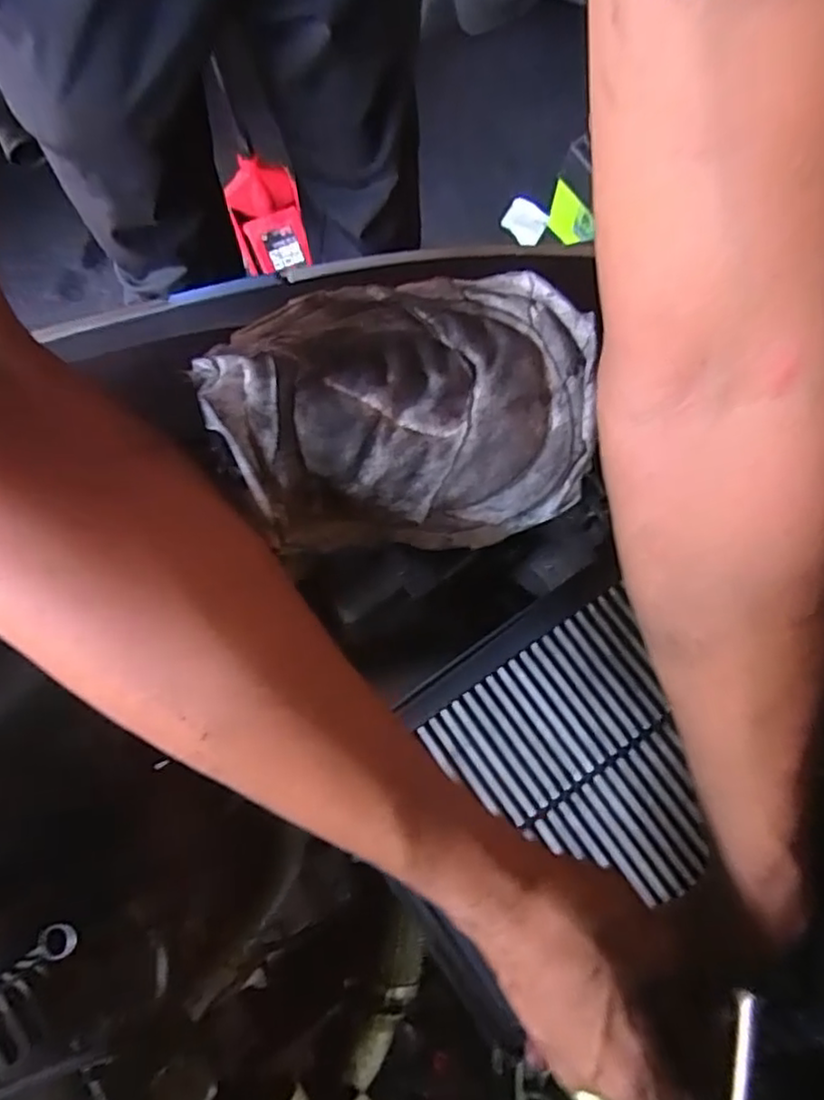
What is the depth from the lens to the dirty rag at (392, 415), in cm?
29.2
